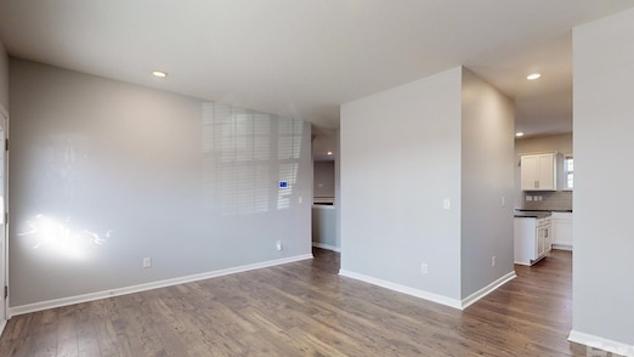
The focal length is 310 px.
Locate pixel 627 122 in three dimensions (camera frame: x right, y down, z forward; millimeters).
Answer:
(2350, -424, 2331)

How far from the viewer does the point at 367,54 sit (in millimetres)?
3147

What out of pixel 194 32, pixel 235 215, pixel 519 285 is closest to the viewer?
pixel 194 32

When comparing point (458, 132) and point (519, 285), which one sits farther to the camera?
point (519, 285)

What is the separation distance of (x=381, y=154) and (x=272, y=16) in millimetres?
2277

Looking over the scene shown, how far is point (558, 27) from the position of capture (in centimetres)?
259

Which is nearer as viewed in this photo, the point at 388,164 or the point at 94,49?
the point at 94,49

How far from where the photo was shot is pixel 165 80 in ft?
12.9

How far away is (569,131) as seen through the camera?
6740 millimetres

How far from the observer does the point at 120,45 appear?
302 cm

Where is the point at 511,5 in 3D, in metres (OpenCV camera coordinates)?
(1.43, -1.26, 2.31)

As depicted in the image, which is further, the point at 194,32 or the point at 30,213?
the point at 30,213

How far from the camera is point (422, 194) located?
12.1 ft

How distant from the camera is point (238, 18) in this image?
2.55 meters

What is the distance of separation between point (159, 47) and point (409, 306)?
368 centimetres

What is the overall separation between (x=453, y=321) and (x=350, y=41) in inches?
112

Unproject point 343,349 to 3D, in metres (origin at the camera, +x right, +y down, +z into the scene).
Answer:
(0.21, 1.39, 2.46)

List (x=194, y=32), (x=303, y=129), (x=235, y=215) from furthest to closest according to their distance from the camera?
(x=303, y=129) > (x=235, y=215) > (x=194, y=32)

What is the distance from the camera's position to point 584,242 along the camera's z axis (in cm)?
249

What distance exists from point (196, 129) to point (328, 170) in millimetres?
8604

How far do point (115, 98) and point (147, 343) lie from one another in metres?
2.90

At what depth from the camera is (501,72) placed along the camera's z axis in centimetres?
354

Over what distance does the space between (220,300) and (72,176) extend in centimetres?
220
